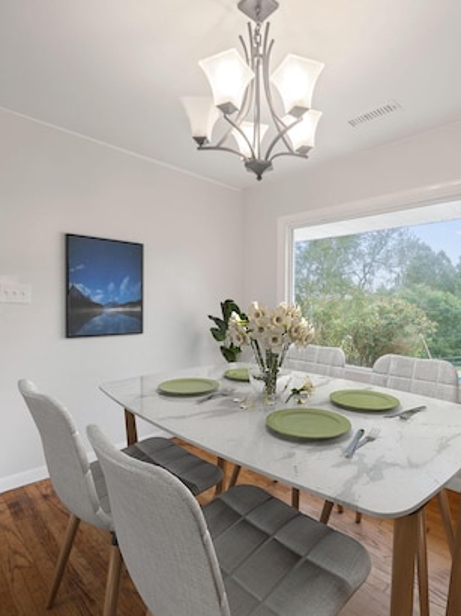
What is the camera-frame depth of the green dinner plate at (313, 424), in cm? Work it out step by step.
Opposite edges: (265, 424), (351, 424)
Physical span parallel to the image plane ≈ 29.7 cm
Span in pixels = 351 - 265 = 86 px
Focal length ≈ 350 px
Depth = focal length × physical span / span in pixels = 350 × 29.7 / 86 = 120.9 cm
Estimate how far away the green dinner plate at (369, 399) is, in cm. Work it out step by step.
Opposite edges: (329, 398), (399, 402)
Physical span parallel to the image plane ≈ 30.1 cm
Span in pixels = √((399 - 329)² + (402 - 398)²) = 70 px
Depth = focal length × physical span / span in pixels = 350 × 30.1 / 70 = 150.5 cm
